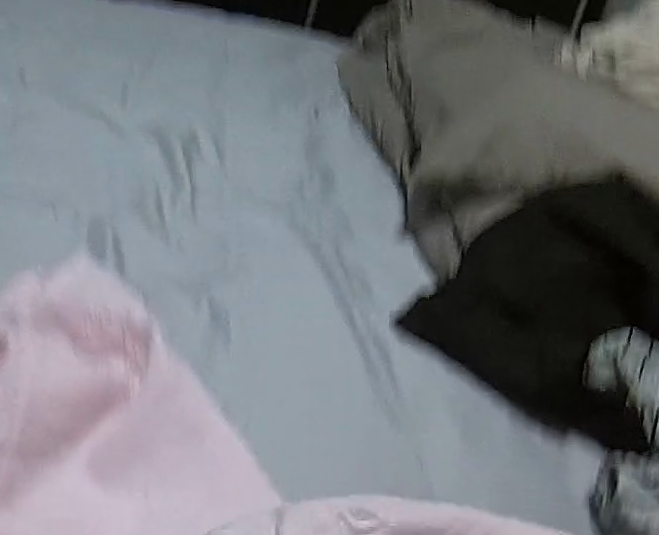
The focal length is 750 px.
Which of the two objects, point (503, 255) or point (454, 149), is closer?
point (503, 255)

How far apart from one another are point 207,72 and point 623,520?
880mm

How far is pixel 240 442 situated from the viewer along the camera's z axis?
42.9 centimetres

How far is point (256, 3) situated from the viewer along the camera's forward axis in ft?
7.86

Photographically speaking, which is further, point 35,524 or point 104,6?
point 104,6

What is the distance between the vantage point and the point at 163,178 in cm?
75.0

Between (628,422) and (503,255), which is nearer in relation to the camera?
(628,422)

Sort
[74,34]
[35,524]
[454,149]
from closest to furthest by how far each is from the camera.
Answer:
[35,524]
[454,149]
[74,34]

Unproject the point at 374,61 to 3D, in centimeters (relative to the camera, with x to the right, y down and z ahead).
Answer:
(8.9, -36.6, 129.1)

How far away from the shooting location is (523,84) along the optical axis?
83.9 cm

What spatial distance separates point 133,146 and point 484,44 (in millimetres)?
597

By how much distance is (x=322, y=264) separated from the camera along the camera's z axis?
26.90 inches

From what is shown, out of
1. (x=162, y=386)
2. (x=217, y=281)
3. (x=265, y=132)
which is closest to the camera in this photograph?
(x=162, y=386)

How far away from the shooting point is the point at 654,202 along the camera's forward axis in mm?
724

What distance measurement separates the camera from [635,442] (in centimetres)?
57.3

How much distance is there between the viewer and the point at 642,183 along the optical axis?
738mm

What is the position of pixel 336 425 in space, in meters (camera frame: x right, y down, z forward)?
(0.006, 0.106, 0.500)

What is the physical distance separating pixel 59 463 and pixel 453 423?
0.978ft

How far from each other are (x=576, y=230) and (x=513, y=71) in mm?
283

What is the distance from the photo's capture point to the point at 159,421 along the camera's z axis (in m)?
0.41

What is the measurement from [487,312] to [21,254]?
15.35 inches

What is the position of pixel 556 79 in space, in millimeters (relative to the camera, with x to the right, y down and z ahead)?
(285, -239, 879)

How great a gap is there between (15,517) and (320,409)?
22.9 centimetres
